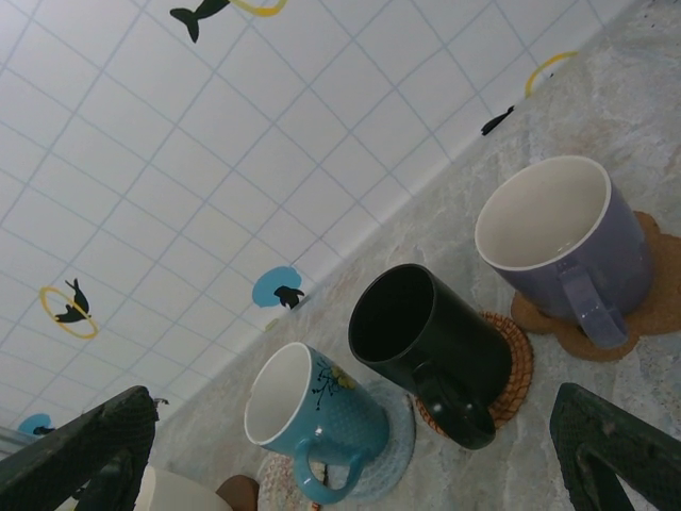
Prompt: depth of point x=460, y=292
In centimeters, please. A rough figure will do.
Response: Around 40 centimeters.

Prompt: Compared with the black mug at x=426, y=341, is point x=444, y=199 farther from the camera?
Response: Yes

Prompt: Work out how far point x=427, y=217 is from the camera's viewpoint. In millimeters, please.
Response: Roughly 505 millimeters.

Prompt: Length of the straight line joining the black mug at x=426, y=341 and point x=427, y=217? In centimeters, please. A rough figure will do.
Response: Around 27 centimeters, point to point.

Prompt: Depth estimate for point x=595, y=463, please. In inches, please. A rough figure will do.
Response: Depth: 3 inches.

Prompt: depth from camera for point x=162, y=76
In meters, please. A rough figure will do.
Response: Its depth is about 0.47 meters.

